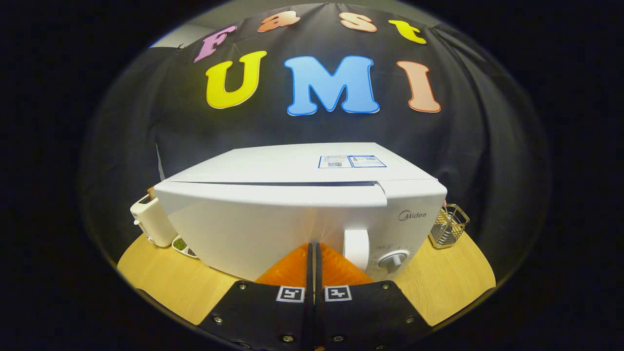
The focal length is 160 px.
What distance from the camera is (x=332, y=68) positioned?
44.5 cm

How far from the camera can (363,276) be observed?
8.4 centimetres

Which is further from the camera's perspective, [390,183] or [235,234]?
[235,234]

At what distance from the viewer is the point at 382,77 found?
17.29 inches

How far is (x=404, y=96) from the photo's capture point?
457 mm

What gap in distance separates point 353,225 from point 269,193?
0.078 metres

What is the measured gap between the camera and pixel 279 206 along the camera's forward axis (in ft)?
0.408

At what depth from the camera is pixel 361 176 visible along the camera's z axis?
0.486ft

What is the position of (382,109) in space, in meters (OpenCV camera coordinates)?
(0.243, -0.306, 0.495)

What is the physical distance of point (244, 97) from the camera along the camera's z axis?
516mm

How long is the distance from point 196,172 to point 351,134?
0.509 m

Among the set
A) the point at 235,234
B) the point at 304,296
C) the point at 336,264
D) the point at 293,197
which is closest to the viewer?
the point at 304,296

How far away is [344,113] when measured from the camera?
1.718ft

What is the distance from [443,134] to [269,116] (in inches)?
28.10

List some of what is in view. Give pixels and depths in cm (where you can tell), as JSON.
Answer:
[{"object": "white box-shaped microwave oven", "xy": [297, 214], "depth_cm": 12.7}, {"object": "metal wire basket", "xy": [448, 225]}, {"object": "white microwave door", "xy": [253, 229], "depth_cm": 14.3}, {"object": "light wooden tabletop", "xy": [448, 278]}, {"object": "white round control knob", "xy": [394, 259], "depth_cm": 15.1}, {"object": "cream-coloured toaster", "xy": [152, 220]}]

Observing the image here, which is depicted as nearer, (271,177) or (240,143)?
(271,177)

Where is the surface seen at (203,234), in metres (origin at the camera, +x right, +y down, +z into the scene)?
(-0.157, 0.083, 0.168)

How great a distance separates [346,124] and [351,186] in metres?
0.480
